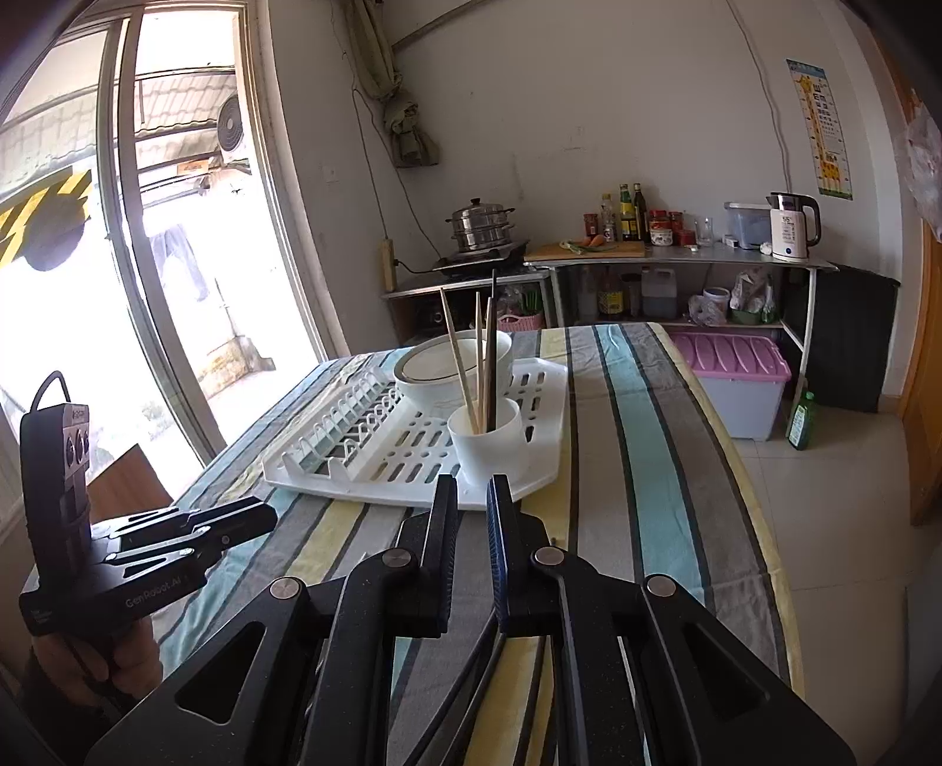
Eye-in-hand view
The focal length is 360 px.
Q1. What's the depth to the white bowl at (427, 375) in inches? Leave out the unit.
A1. 18.4

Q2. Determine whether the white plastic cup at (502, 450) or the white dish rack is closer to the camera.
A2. white plastic cup

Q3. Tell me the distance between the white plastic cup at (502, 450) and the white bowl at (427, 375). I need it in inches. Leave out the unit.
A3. 7.7

